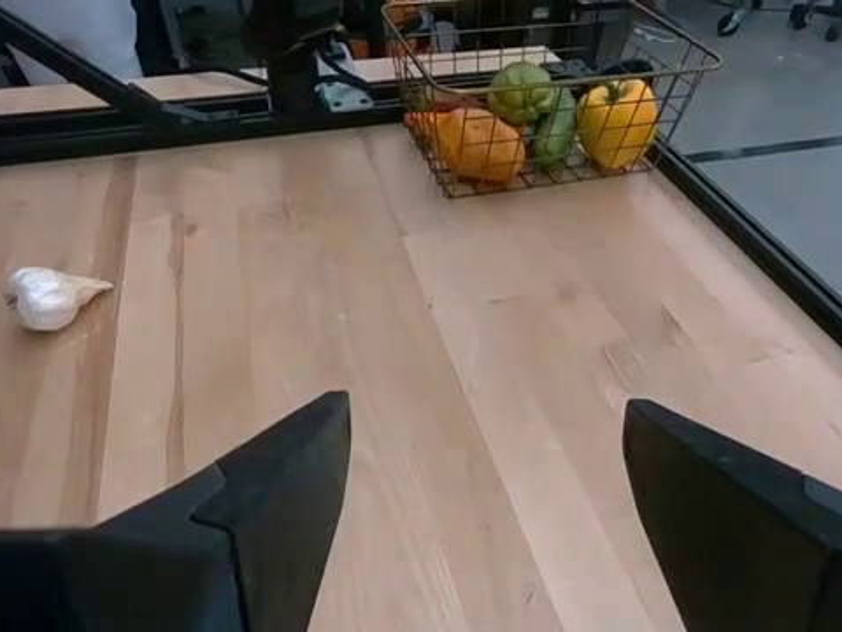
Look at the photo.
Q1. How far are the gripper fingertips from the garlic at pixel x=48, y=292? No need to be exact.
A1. 16in

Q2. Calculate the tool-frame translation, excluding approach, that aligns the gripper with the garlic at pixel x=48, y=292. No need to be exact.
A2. left by 11in, down by 3in

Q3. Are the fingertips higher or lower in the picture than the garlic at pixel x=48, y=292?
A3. lower

